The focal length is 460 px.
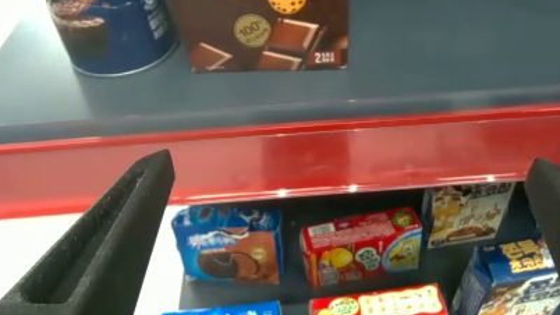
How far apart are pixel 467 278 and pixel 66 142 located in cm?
39.5

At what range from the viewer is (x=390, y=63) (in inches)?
10.16

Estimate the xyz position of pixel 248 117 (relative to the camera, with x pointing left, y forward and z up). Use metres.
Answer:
(0.016, 0.241, 0.020)

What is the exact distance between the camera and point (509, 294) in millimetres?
430

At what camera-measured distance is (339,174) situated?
0.797 ft

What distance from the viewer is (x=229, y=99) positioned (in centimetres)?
24.8

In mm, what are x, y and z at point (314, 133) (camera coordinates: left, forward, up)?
(-18, 234, 12)

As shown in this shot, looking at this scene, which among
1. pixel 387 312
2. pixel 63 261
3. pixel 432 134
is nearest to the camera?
pixel 63 261

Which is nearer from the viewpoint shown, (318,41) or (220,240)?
(318,41)

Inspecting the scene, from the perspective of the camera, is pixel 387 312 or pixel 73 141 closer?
pixel 73 141

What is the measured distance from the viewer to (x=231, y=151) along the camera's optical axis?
0.782 feet

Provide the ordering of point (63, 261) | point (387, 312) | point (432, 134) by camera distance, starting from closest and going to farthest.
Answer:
point (63, 261) → point (432, 134) → point (387, 312)

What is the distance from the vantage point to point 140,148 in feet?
0.795

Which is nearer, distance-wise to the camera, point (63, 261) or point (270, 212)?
point (63, 261)

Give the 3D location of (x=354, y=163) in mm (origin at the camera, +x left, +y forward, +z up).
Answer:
(-40, 240, -4)

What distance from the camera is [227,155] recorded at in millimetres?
239

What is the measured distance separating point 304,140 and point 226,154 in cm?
4.1

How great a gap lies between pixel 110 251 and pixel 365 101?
0.172m

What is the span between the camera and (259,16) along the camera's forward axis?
0.241 m

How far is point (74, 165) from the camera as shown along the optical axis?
9.68 inches

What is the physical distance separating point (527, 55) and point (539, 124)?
0.048 meters

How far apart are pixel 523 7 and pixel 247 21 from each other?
0.594 feet
